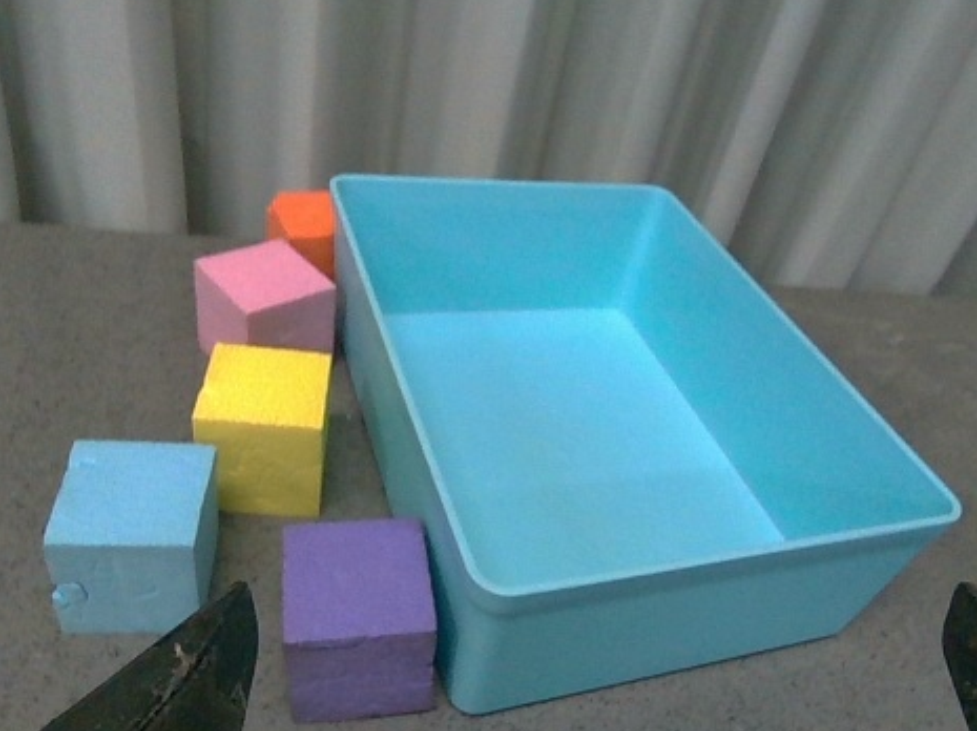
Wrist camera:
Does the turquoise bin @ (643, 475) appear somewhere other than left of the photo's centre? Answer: yes
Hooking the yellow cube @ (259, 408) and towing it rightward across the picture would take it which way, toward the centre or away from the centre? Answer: toward the centre
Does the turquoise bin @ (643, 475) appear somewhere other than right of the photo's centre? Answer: no
